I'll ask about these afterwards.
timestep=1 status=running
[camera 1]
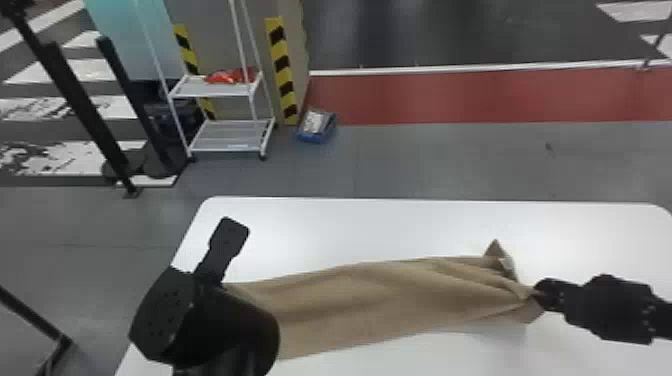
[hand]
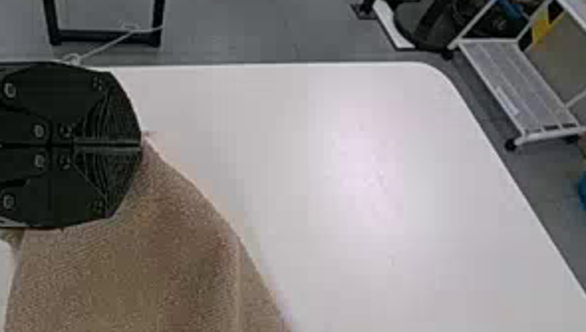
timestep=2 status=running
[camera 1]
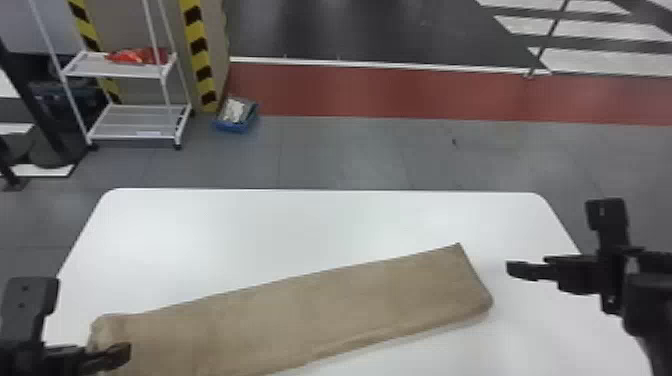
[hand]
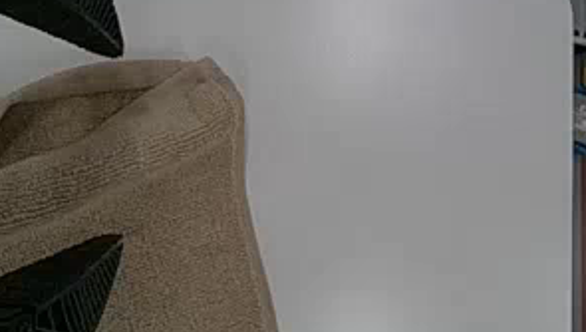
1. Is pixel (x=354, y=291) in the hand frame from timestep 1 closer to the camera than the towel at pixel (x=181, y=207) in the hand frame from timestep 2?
No
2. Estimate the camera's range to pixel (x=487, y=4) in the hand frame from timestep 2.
About 366 millimeters
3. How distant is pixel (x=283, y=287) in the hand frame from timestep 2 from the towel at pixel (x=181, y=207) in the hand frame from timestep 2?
About 87 millimeters
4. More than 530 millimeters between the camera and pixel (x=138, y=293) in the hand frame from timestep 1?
No
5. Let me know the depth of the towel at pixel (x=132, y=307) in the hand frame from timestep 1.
About 257 millimeters
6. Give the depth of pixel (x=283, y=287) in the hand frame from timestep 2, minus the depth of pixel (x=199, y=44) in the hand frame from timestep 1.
-1286 millimeters
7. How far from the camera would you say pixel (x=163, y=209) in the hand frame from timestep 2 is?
About 235 millimeters
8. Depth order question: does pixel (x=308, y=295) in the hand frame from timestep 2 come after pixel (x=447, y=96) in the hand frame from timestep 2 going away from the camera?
No
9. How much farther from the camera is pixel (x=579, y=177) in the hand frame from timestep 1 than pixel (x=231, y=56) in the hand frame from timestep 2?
1576 millimeters
